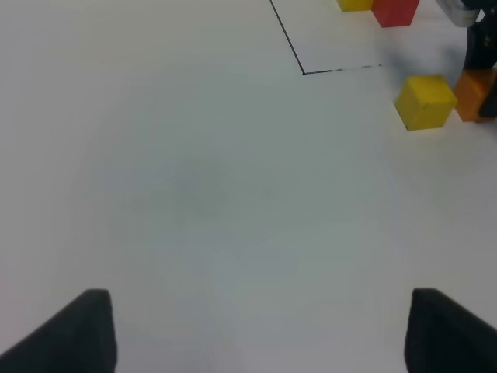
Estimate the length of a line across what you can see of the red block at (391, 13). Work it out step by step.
Real span ≈ 4.8 cm
Opposite edges: (373, 13), (414, 13)
Apparent span = 414 - 373 = 41 px
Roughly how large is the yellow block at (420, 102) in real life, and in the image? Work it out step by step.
Real span ≈ 5.9 cm
Opposite edges: (396, 104), (456, 100)
Apparent span = sqrt((456 - 396)^2 + (104 - 100)^2) = 60 px
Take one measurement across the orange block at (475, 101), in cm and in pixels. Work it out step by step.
Real span ≈ 5.1 cm
Opposite edges: (475, 70), (475, 120)
Apparent span = 120 - 70 = 50 px
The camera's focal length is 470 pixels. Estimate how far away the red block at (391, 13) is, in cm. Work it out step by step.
Depth = focal length * real span / apparent span = 470 * 4.8 / 41 = 55.0 cm
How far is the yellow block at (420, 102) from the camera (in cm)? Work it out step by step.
Depth = focal length * real span / apparent span = 470 * 5.9 / 60 = 46.2 cm
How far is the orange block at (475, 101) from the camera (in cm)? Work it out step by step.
Depth = focal length * real span / apparent span = 470 * 5.1 / 50 = 47.9 cm
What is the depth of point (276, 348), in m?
0.351
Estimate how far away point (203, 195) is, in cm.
42.9
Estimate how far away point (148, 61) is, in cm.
53.4
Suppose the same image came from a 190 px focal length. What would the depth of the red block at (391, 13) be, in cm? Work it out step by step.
Depth = focal length * real span / apparent span = 190 * 4.8 / 41 = 22.2 cm
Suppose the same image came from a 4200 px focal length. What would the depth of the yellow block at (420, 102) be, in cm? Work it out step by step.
Depth = focal length * real span / apparent span = 4200 * 5.9 / 60 = 413.0 cm
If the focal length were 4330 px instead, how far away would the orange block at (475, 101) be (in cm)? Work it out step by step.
Depth = focal length * real span / apparent span = 4330 * 5.1 / 50 = 441.7 cm
